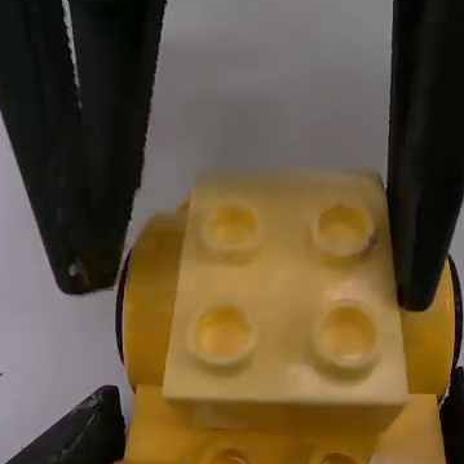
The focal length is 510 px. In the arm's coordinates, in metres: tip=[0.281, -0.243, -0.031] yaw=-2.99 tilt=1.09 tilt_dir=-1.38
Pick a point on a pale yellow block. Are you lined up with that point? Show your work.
Pale yellow block: at (284, 354)
Going straight down, the gripper lands at: (272, 416)
Offset right in the picture ~ 0.004 m
Offset up in the picture ~ -0.002 m
Picture right, in the arm's axes = (cos(yaw), sin(yaw)) = (cos(-2.99), sin(-2.99)) = (-0.989, -0.151)
Picture up, in the arm's axes = (-sin(yaw), cos(yaw)) = (0.151, -0.989)
Move = offset right * picture right + offset up * picture up = 0.004 * (-0.989, -0.151) + (-0.002) * (0.151, -0.989) = (-0.004, 0.001) m
New position = tip + move = (0.281, -0.243) + (-0.004, 0.001) = (0.277, -0.242) m
Length of the move = sqrt((-0.004)**2 + 0.001**2) = 0.004 m
Lined up (within 0.02 m)? 0.004 < 0.02, so yes
